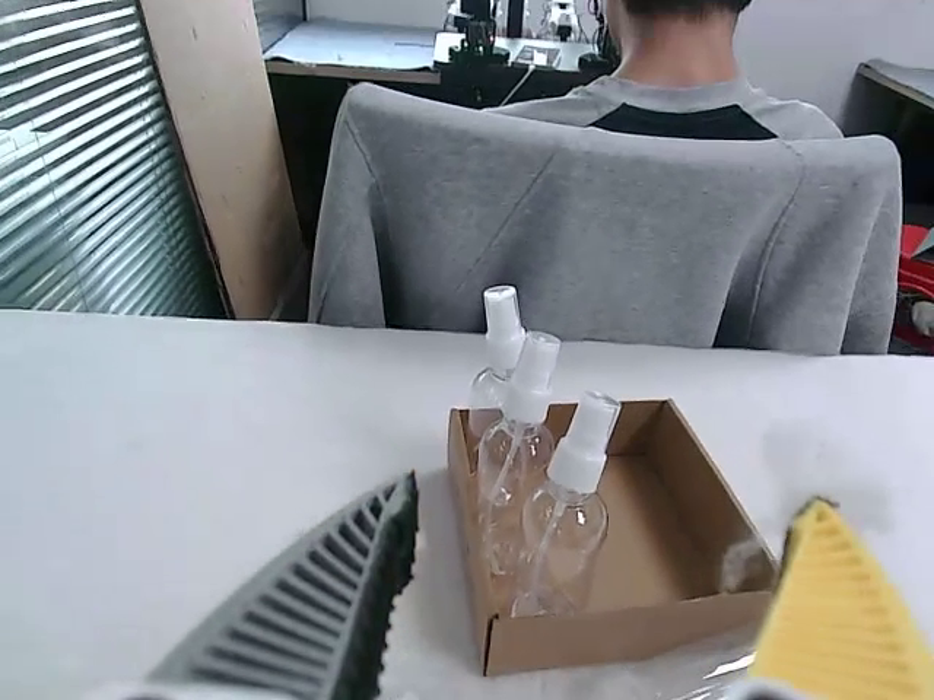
**Question:** Hey, how wide's the grey cloth at x=631, y=239? Use metres. Tell me briefly.
**Answer:** About 0.176 m, judging by the image.

**Question:** Roughly how long would you say the grey cloth at x=631, y=239 is? Use metres. Tell me briefly.
**Answer:** Around 0.506 m long.

**Question:** Can you tell me which is farther away, the bottle at x=565, y=518 or the grey cloth at x=631, y=239? Tell me briefly.
**Answer:** The grey cloth, by depth.

